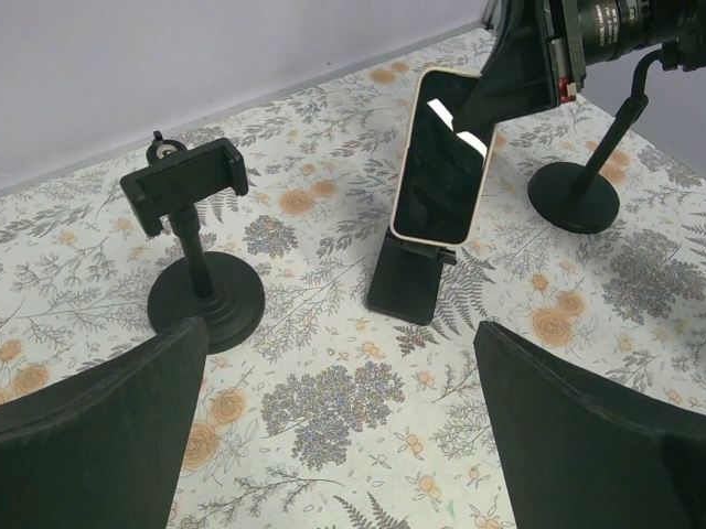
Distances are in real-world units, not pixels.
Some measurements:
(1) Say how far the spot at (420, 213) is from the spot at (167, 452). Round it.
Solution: Approximately 0.35 m.
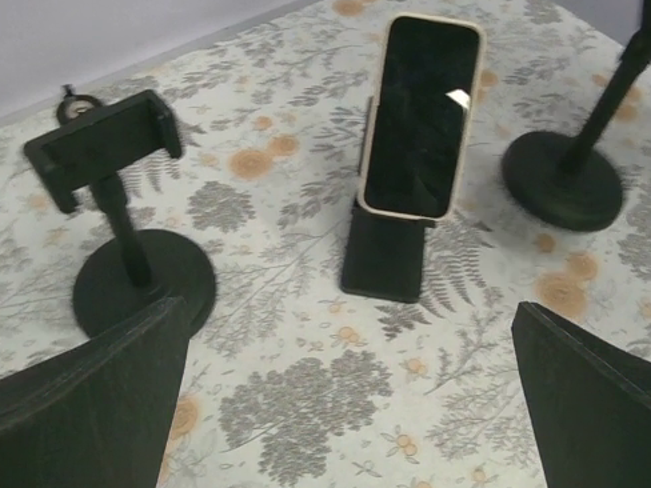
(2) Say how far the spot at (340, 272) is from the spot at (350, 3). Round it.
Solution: Approximately 0.41 m.
